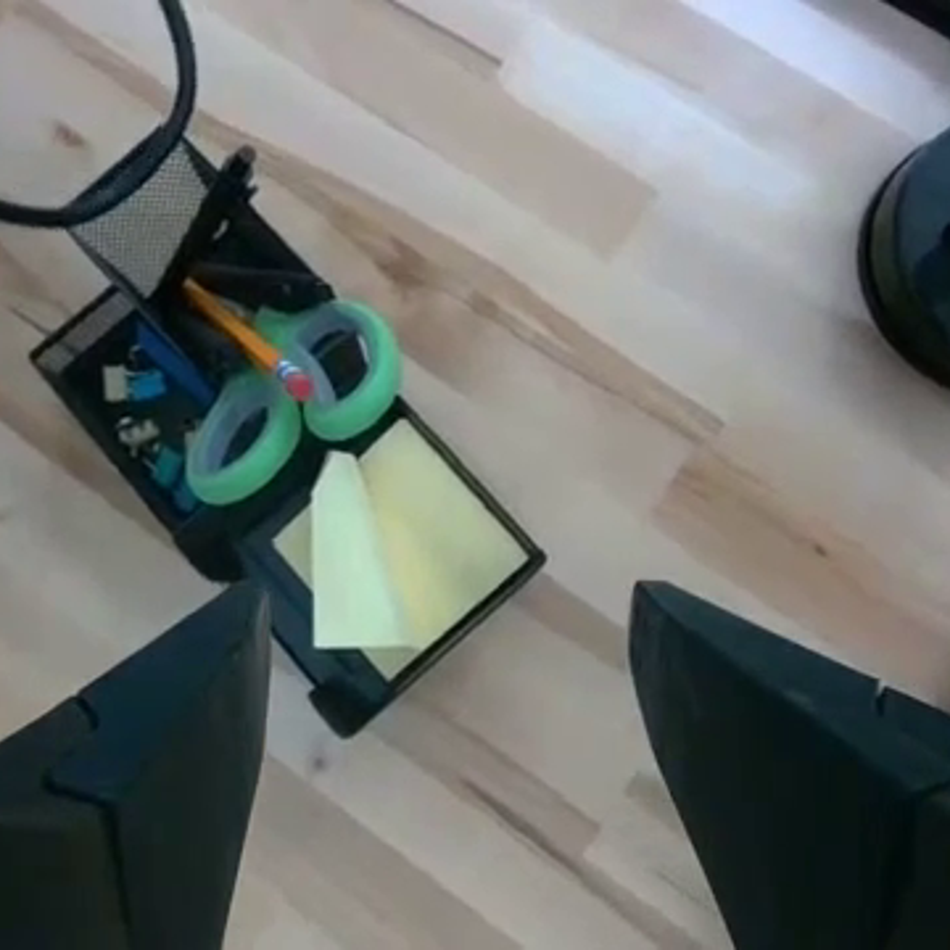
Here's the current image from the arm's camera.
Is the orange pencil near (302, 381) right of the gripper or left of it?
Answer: Left.
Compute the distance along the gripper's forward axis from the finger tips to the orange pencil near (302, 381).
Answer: The orange pencil near (302, 381) is 0.128 metres ahead.
